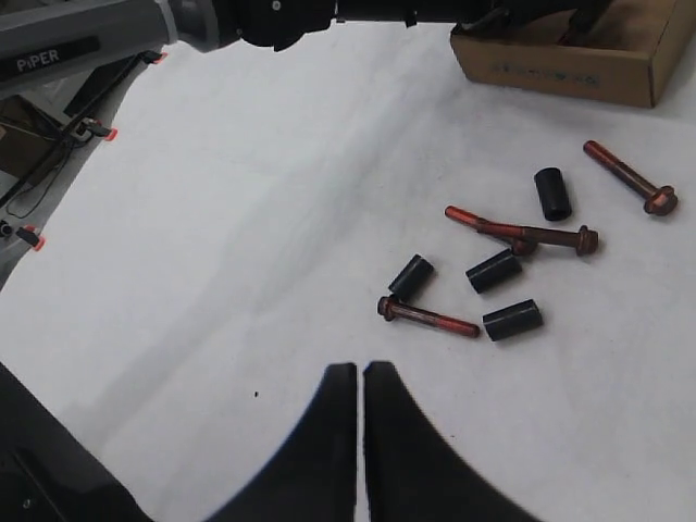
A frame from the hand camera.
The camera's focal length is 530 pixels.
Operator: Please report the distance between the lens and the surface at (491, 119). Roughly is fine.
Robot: 438 mm.
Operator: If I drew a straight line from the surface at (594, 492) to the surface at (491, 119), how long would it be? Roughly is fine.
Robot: 277 mm.
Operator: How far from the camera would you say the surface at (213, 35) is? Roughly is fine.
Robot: 330 mm.
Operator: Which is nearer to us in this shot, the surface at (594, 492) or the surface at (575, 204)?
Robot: The surface at (594, 492).
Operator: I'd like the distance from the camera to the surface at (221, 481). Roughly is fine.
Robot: 408 mm.
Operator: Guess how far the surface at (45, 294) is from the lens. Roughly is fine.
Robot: 623 mm.
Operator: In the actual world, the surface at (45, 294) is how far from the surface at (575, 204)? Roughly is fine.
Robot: 578 mm.
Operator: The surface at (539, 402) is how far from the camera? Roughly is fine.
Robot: 329 mm.
